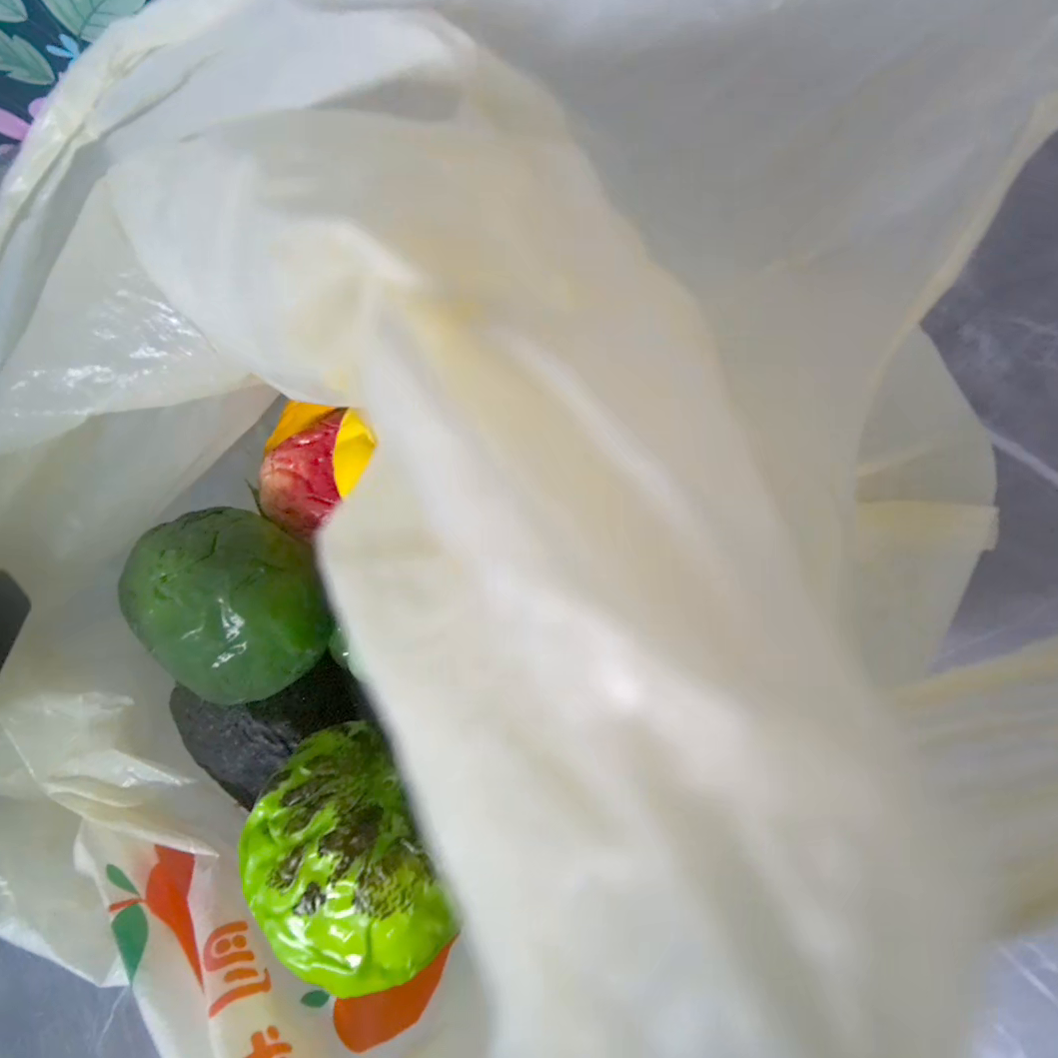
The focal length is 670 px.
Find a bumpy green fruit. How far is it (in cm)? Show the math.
Pixel: (225, 606)
Opposite edges: (195, 512), (253, 700)
Size in the image = √((253 - 195)² + (700 - 512)²) = 197 px
True size ≈ 5.6 cm
Distance from the camera = focal length · true size / size in the image = 670 · 5.6 / 197 = 19.0 cm
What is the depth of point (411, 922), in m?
0.182
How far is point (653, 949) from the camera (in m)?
0.128
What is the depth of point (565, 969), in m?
0.075
